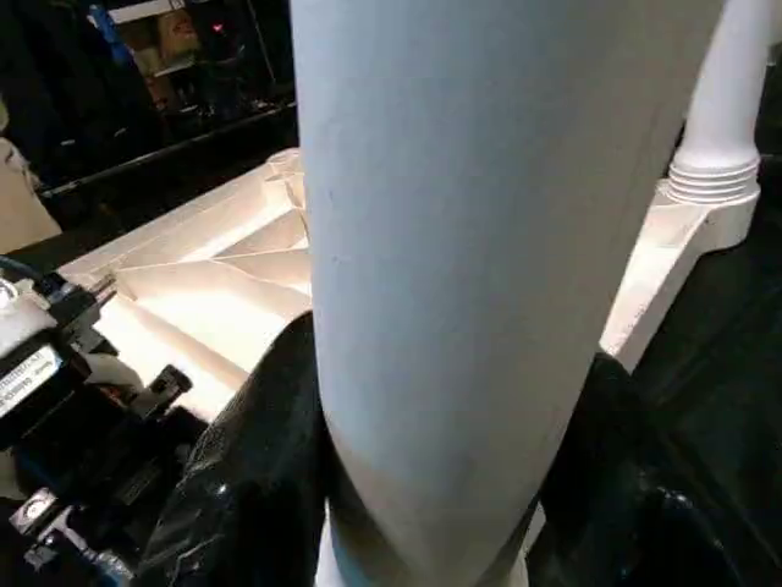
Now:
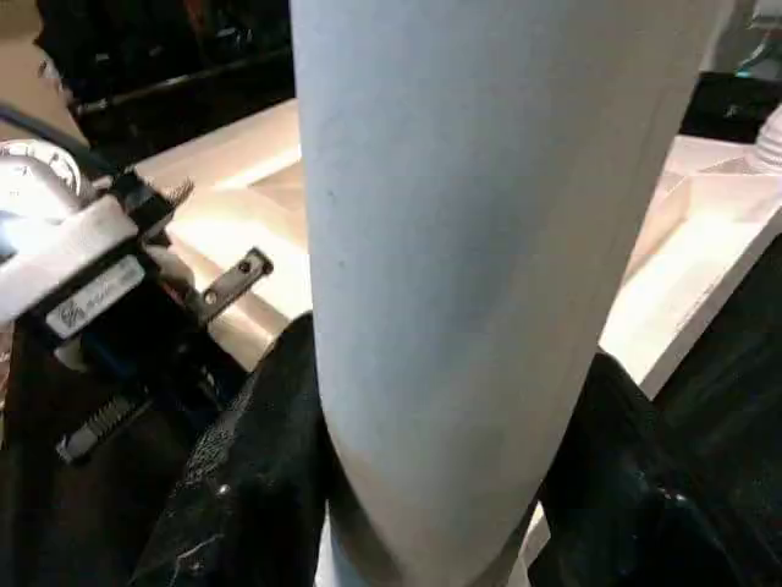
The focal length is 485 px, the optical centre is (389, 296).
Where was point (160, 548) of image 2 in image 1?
on the gripper
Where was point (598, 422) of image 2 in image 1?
on the gripper
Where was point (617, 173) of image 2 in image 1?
on the gripper
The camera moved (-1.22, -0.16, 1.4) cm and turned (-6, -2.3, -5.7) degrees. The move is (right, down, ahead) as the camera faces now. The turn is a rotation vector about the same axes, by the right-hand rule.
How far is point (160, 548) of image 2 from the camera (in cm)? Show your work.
Match in image 1: it moves with the camera, so can't triangulate
Estimated depth ≈ 5.3 cm
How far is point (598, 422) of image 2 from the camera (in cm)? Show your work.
Match in image 1: it moves with the camera, so can't triangulate
Estimated depth ≈ 6.9 cm
